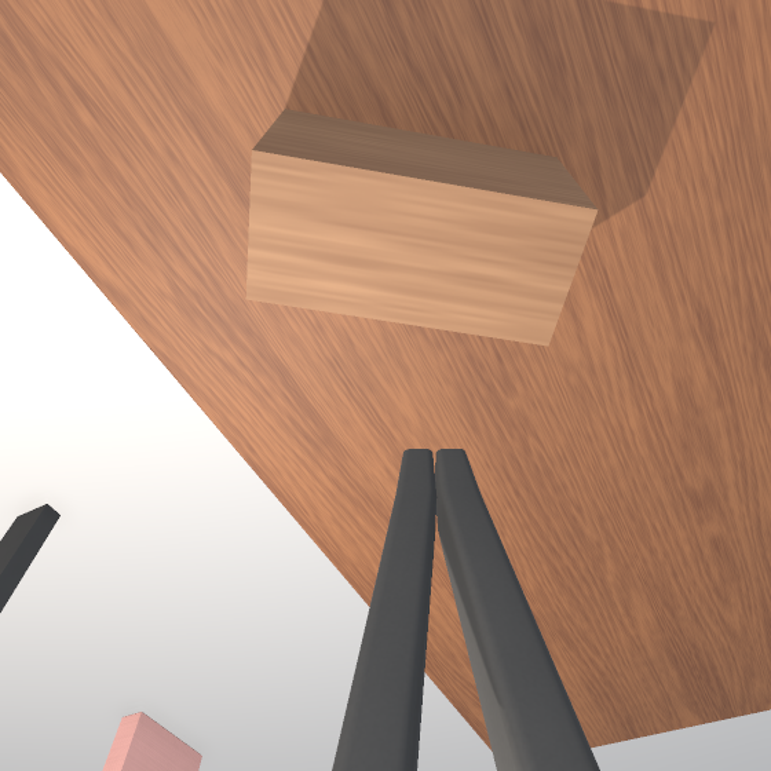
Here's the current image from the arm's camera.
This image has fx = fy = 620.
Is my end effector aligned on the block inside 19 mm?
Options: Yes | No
No
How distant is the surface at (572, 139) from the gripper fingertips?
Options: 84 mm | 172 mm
172 mm
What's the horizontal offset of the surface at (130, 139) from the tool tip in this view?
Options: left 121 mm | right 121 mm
left 121 mm
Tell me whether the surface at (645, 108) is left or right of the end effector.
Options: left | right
right
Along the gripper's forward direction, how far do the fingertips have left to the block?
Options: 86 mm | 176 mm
86 mm
